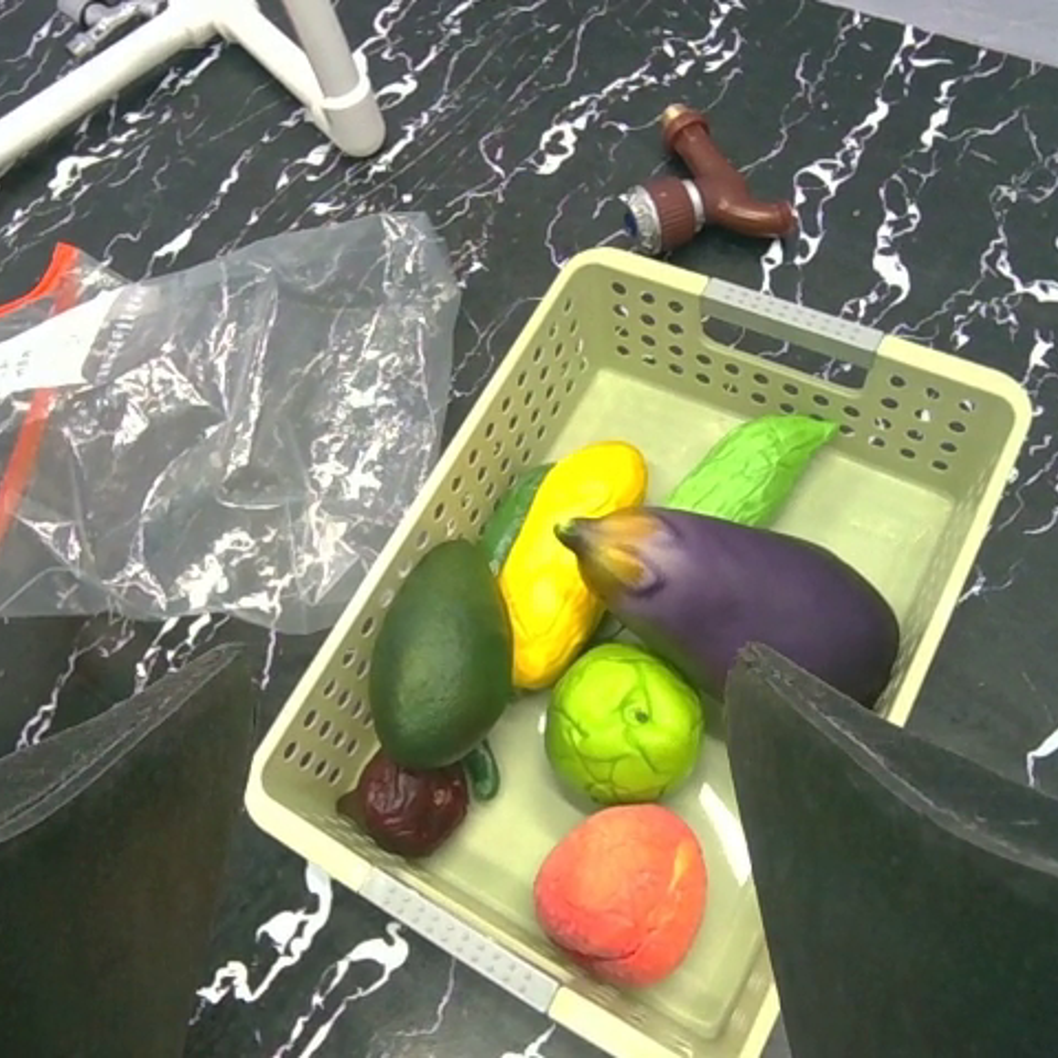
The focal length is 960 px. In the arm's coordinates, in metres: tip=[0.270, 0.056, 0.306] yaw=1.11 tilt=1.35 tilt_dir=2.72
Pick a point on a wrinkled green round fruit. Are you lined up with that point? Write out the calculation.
Wrinkled green round fruit: pixel (624, 726)
Going straight down, the gripper lands at: (600, 867)
Error right in the image ≈ 0.013 m
Error up in the image ≈ 0.051 m
Image right, in the arm's axes = (cos(yaw), sin(yaw)) = (cos(1.11), sin(1.11)) = (0.445, 0.896)
Image up, in the arm's axes = (-sin(yaw), cos(yaw)) = (-0.896, 0.445)
Move = error right × image right + error up × image up = 0.013 × (0.445, 0.896) + 0.051 × (-0.896, 0.445) = (-0.040, 0.034) m
New position = tip + move = (0.270, 0.056) + (-0.040, 0.034) = (0.230, 0.090) m
Length of the move = √((-0.040)² + 0.034²) = 0.052 m
Lined up (within 0.02 m)? 0.052 ≥ 0.02, so no
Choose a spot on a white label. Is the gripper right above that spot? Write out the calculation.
White label: pixel (34, 362)
Going straight down, the gripper lands at: (600, 867)
Error right in the image ≈ -0.261 m
Error up in the image ≈ 0.240 m
Image right, in the arm's axes = (cos(yaw), sin(yaw)) = (cos(1.11), sin(1.11)) = (0.445, 0.896)
Image up, in the arm's axes = (-sin(yaw), cos(yaw)) = (-0.896, 0.445)
Move = error right × image right + error up × image up = -0.261 × (0.445, 0.896) + 0.240 × (-0.896, 0.445) = (-0.331, -0.127) m
New position = tip + move = (0.270, 0.056) + (-0.331, -0.127) = (-0.061, -0.071) m
Length of the move = √((-0.331)² + (-0.127)²) = 0.355 m
Lined up (within 0.02 m)? 0.355 ≥ 0.02, so no
